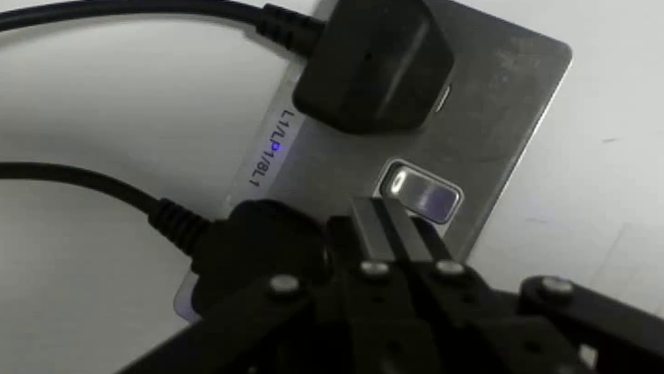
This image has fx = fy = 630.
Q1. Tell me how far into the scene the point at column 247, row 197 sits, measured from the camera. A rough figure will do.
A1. approx. 0.23 m

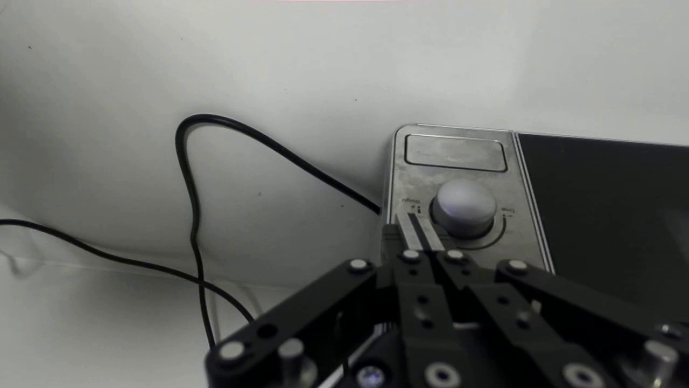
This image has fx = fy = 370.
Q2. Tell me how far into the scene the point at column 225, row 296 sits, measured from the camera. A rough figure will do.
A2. approx. 0.46 m

